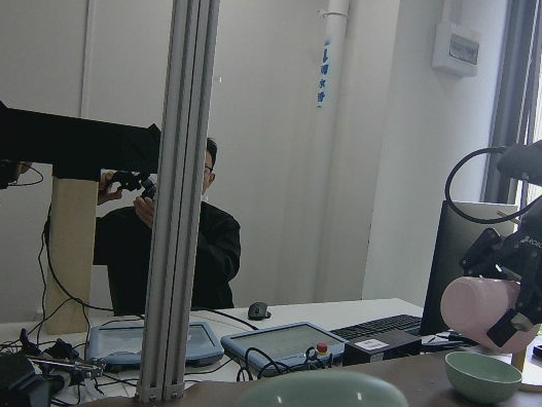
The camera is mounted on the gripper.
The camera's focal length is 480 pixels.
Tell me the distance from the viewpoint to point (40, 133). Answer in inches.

Around 45.8 inches.

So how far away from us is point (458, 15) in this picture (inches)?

It's 104.0 inches away.

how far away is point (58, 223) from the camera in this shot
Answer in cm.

Estimated at 120.6 centimeters.

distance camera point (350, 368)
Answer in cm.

Approximately 91.6 centimeters.

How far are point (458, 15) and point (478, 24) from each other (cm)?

Around 19.5 centimeters, point to point.

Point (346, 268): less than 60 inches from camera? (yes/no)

no

